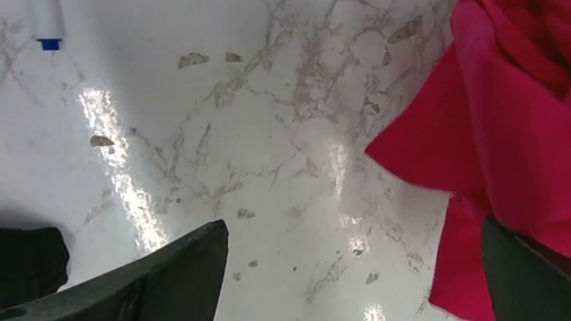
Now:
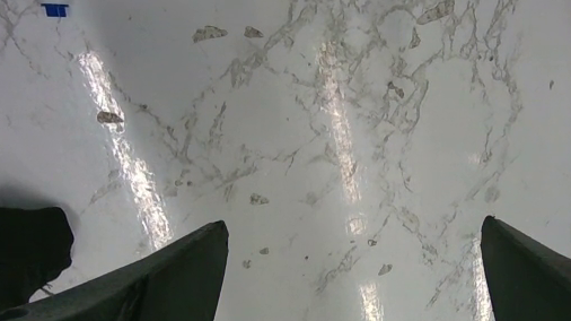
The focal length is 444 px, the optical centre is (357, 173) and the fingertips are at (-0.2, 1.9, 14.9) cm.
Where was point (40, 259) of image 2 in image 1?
[37, 276]
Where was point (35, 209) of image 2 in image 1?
[32, 229]
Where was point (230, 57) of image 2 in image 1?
[213, 80]
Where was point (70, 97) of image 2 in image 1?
[64, 124]
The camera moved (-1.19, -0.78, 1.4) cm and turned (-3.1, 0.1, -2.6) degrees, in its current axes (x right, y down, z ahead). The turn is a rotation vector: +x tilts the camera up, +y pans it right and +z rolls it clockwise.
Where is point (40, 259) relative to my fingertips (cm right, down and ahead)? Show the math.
Same point in image 1: (37, 276)
Lens distortion: small
Without the rotation = (37, 276) rotated by (3.1, -0.1, 2.6) degrees = (35, 237)
Disparity in y = 237 - 259 = -22 px
Pixels from centre = 237 - 173 = 64 px
Depth = (focal length * move down - pixels from centre * move ahead) / disparity = (444 * (-0.78) - 64 * 1.4) / (-22) = (-346.32 - 89.6) / (-22) = -435.92 / (-22) = 19.8 cm
Right of the camera ~ -14.4 cm
Down from the camera ~ 3.9 cm
Offset = (right, down, depth) - fingertips = (-14.4, 3.9, 19.8) - (-0.2, 1.9, 14.9) = (-14.2, 2.0, 4.9) cm
Is that point where the fingertips would close? no
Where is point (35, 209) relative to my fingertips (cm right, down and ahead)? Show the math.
Same point in image 1: (32, 229)
Lens distortion: small
Without the rotation = (32, 229) rotated by (3.1, -0.1, 2.6) degrees = (31, 190)
Disparity in y = 190 - 209 = -19 px
Pixels from centre = 190 - 173 = 17 px
Depth = (focal length * move down - pixels from centre * move ahead) / disparity = (444 * (-0.78) - 17 * 1.4) / (-19) = (-346.32 - 23.8) / (-19) = -370.12 / (-19) = 19.5 cm
Right of the camera ~ -14.3 cm
Down from the camera ~ 1.6 cm
Offset = (right, down, depth) - fingertips = (-14.3, 1.6, 19.5) - (-0.2, 1.9, 14.9) = (-14.1, -0.3, 4.6) cm
Is that point where the fingertips would close? no
